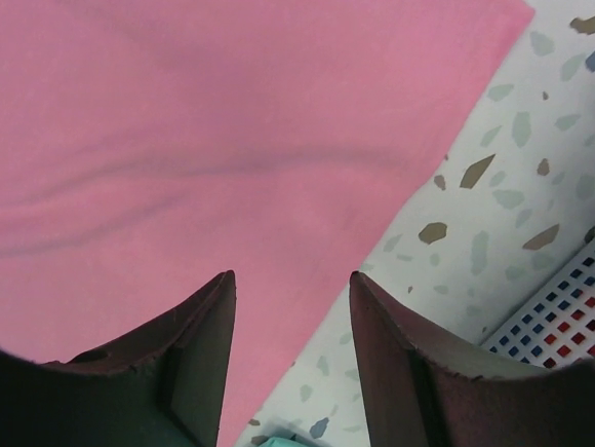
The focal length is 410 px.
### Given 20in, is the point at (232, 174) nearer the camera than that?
Yep.

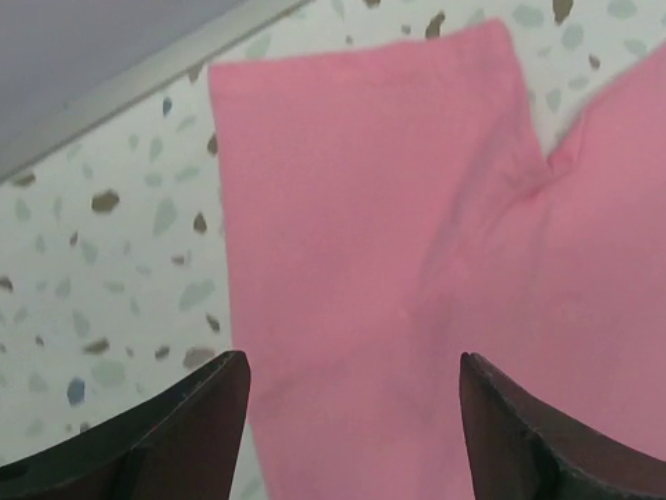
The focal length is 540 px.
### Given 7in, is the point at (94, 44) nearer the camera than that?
Nope.

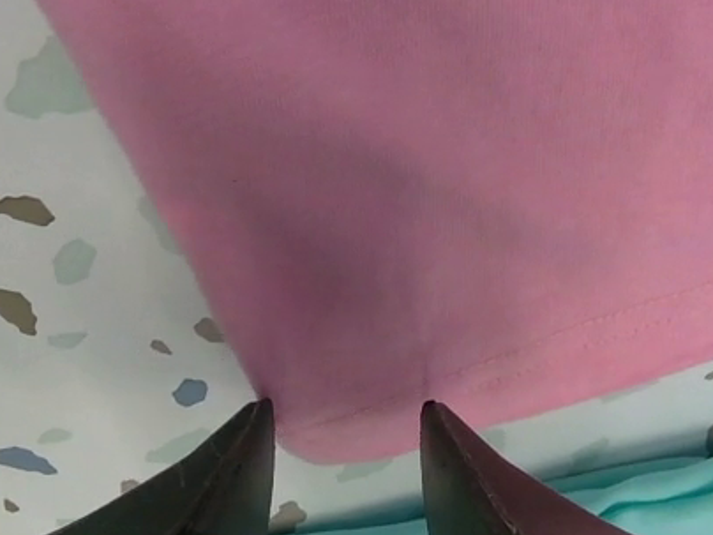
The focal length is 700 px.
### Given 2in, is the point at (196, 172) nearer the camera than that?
Nope.

